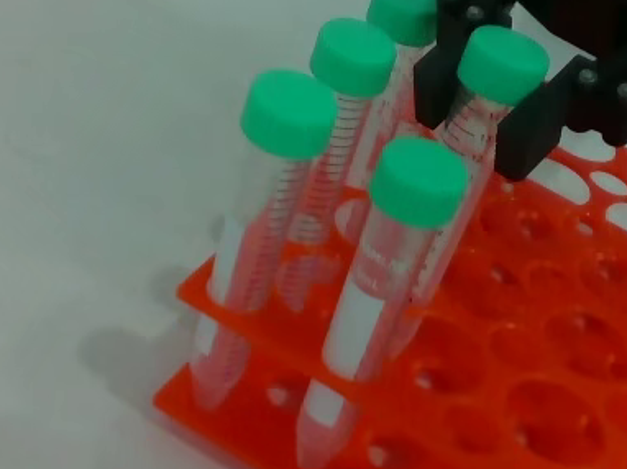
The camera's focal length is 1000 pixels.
Query: I need the actual distance from the test tube @ x=480, y=110 to pixel x=153, y=302, not the on-screen one.
Result: 0.128 m
Query: Say the depth of the test tube @ x=480, y=110.
Result: 0.257 m
Query: What depth does the camera see pixel x=250, y=373 at?
Result: 0.299 m
Query: Is pixel x=204, y=5 more in the foreground than pixel x=153, y=302? True or false?
Result: false
